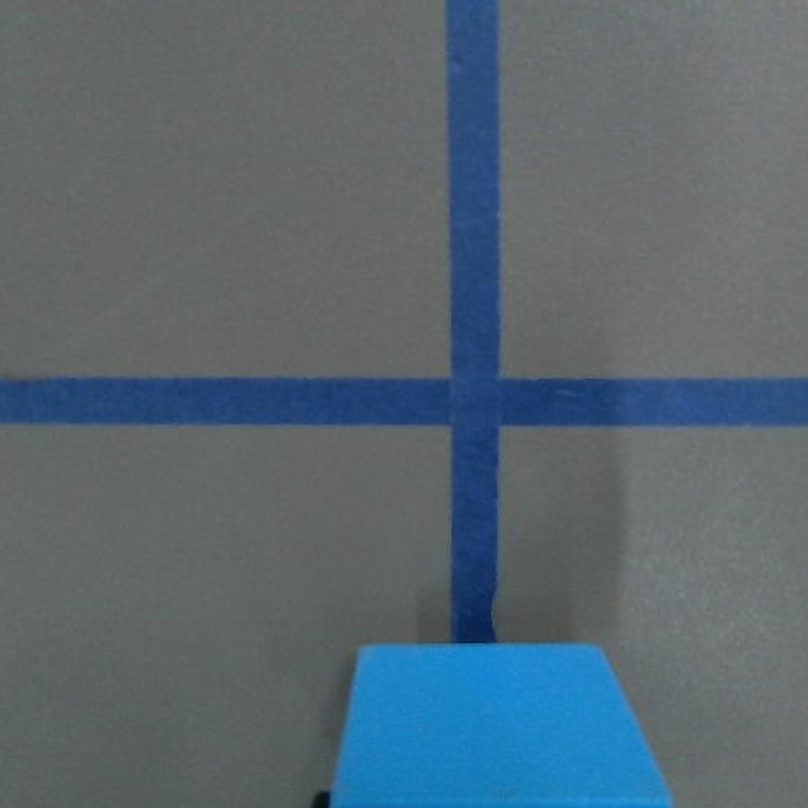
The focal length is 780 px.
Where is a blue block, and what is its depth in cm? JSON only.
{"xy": [459, 729], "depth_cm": 12.5}
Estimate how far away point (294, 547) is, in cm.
16.9
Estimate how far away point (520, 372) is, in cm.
16.1
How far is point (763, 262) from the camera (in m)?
0.156
